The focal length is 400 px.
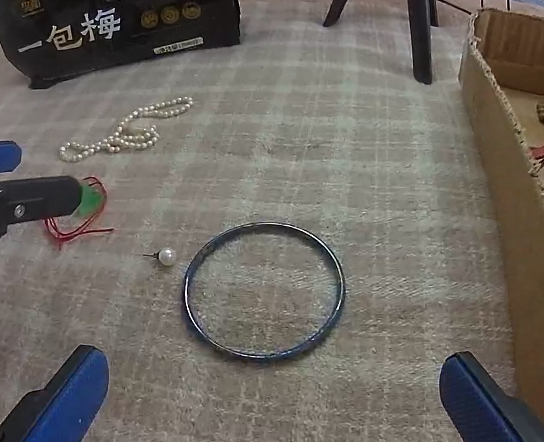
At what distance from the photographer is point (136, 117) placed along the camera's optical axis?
0.923 feet

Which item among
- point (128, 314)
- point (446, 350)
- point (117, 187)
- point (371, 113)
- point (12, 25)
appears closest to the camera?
point (446, 350)

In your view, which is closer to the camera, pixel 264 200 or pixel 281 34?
pixel 264 200

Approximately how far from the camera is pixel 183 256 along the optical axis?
0.631 feet

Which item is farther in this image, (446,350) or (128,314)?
(128,314)

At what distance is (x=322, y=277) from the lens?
178mm

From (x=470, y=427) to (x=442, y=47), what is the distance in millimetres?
342

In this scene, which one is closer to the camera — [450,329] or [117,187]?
[450,329]

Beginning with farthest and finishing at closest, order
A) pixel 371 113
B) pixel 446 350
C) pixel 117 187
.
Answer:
pixel 371 113
pixel 117 187
pixel 446 350

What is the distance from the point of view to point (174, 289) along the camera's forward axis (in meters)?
0.180

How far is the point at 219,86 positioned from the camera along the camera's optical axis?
297 mm

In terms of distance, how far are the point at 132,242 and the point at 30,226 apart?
80 millimetres

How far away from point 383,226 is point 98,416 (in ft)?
0.518

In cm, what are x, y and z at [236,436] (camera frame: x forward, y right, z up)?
(13.5, -1.3, -8.0)

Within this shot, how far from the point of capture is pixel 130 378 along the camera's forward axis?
0.153 metres

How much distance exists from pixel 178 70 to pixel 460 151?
237 mm

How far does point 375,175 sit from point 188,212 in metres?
0.104

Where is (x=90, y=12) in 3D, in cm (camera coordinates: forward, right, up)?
(31.0, -16.8, 19.5)

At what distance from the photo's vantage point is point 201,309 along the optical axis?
0.172 meters

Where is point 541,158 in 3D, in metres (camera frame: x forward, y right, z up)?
(0.153, 0.124, 0.030)

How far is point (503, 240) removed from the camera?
0.559ft

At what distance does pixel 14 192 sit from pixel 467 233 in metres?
0.208

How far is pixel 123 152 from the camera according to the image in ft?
0.835
